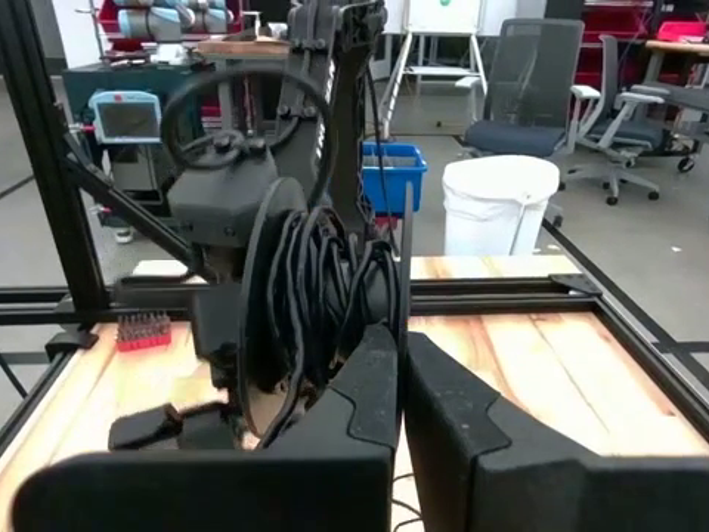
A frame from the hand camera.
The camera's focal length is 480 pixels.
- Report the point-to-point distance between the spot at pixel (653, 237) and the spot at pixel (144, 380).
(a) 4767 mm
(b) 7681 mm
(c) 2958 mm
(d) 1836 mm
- c
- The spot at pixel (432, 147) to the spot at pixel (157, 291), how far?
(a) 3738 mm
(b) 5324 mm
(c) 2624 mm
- a
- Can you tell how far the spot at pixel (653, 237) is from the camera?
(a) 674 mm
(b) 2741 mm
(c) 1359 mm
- b
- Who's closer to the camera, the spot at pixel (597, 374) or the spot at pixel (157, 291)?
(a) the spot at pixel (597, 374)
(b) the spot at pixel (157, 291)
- a
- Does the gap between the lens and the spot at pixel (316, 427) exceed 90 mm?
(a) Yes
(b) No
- b
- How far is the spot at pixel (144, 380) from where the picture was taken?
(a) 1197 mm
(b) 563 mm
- b
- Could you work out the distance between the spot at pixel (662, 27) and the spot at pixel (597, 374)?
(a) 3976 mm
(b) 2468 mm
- a
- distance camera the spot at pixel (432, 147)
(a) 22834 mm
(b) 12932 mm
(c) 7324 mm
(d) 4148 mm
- d
